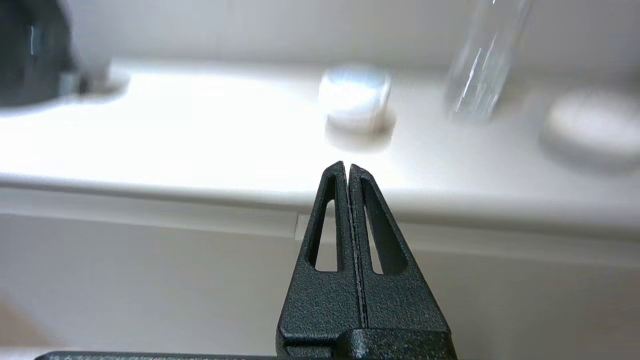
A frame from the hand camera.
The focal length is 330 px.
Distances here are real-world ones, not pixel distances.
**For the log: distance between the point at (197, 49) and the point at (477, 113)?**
That's roughly 46.8 centimetres.

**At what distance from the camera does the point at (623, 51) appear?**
Around 46.2 centimetres.

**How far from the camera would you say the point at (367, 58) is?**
52.3 centimetres.

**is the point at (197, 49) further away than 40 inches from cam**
no

